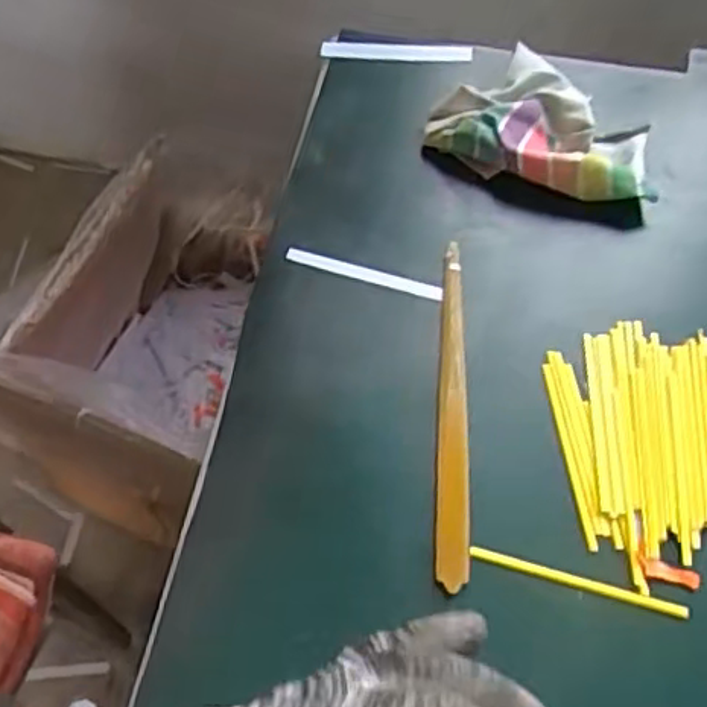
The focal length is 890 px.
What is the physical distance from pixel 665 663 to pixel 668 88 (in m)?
0.417

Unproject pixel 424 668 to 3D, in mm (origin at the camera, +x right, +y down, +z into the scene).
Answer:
(23, 100, 283)

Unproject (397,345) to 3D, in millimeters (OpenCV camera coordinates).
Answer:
(25, -4, 509)

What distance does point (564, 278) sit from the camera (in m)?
0.549

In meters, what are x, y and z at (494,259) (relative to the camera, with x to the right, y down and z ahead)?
(0.088, -0.059, 0.552)

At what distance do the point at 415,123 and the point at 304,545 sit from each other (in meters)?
0.303

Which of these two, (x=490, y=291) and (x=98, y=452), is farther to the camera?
(x=98, y=452)

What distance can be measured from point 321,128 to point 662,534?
0.347m

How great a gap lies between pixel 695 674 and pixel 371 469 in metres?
0.188

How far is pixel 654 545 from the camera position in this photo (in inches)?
18.08

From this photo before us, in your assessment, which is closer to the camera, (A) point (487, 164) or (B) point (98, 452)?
(A) point (487, 164)

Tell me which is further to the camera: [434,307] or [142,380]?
[142,380]

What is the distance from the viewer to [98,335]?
3.837 ft

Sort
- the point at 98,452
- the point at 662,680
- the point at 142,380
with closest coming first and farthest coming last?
the point at 662,680 → the point at 98,452 → the point at 142,380

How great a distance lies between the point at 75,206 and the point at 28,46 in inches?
10.88

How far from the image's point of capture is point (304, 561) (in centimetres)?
47.0

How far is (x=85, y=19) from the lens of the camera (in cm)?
141.9

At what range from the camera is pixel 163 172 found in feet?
3.882

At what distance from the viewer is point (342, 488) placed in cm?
47.9

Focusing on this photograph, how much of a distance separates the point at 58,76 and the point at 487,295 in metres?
1.208

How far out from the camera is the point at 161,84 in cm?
147.2

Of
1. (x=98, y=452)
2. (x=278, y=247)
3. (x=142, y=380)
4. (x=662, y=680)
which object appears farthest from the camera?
(x=142, y=380)

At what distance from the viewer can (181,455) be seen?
2.675 ft
